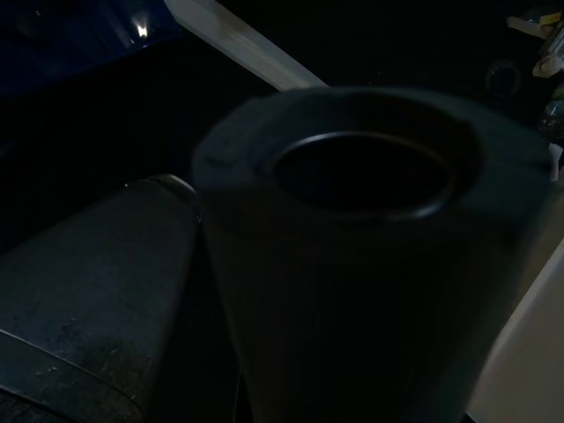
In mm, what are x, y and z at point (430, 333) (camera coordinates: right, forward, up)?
(34, 85, -30)

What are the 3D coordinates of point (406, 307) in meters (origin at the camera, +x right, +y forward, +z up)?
(0.026, 0.081, -0.022)

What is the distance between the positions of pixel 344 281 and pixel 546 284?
1.983 feet

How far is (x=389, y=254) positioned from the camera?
0.08 m

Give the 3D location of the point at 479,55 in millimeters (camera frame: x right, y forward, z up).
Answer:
(275, 515, 225)

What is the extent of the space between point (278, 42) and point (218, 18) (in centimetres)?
8.1

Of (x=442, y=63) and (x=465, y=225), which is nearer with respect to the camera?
(x=465, y=225)

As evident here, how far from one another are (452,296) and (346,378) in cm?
3.4

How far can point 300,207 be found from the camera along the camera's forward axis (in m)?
0.10

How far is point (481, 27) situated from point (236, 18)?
1.140 ft

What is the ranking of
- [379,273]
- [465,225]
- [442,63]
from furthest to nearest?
[442,63]
[465,225]
[379,273]

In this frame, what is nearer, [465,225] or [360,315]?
[360,315]

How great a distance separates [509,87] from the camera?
0.54m

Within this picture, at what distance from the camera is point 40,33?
0.41 m

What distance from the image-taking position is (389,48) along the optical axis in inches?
19.12

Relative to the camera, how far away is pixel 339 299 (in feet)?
0.26

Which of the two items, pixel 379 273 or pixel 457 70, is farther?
pixel 457 70

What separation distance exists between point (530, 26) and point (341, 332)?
623mm

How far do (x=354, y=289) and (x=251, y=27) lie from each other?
451 millimetres

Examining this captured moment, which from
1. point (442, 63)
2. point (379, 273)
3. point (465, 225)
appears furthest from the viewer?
point (442, 63)

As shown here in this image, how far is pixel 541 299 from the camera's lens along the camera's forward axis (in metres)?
0.54

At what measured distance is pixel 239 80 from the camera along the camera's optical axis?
45.9 cm

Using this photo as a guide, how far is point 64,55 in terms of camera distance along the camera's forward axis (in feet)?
1.37
